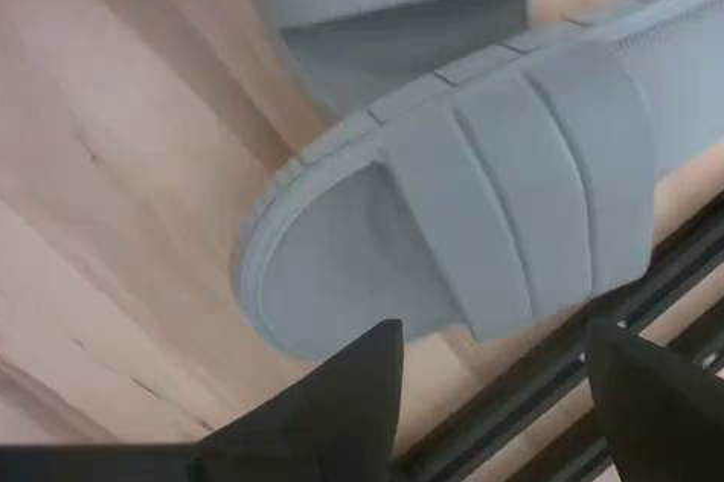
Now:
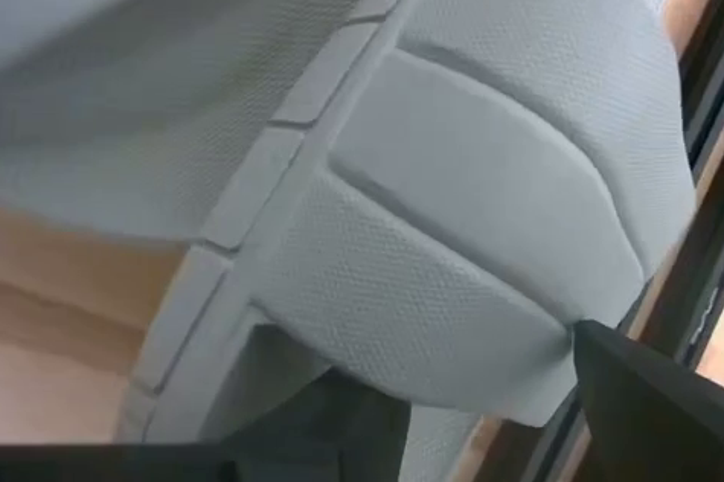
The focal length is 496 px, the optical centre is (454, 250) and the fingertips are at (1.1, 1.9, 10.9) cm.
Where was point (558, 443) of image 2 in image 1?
[543, 393]
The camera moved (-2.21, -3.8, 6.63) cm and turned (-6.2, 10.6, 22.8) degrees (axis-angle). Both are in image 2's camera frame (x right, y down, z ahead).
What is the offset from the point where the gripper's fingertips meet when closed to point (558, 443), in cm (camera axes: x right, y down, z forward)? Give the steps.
Same point in image 1: (543, 393)
Lens distortion: small
With the camera's turn undone = (543, 393) rotated by (6.2, -10.6, -22.8) degrees = (487, 309)
Disparity in y = 309 - 443 = -134 px
Pixels from centre = 309 - 250 = 59 px
Depth = (focal length · move down - pixels from centre · move ahead) / disparity = (496 · (-3.8) - 59 · 6.63) / (-134) = (-1884.8 - 391.17) / (-134) = -2275.97 / (-134) = 17.0 cm
Right of the camera = (x - centre x) · depth / focal length = (558 - 454) · 17.0 / 496 = 3.6 cm
Down from the camera = (y - centre y) · depth / focal length = (443 - 250) · 17.0 / 496 = 6.6 cm
From the fingertips = (right, down, depth) - fingertips = (3.6, 6.6, 17.0) - (1.1, 1.9, 10.9) = (2.5, 4.7, 6.1) cm
Would closing now pinch that exact spot? no
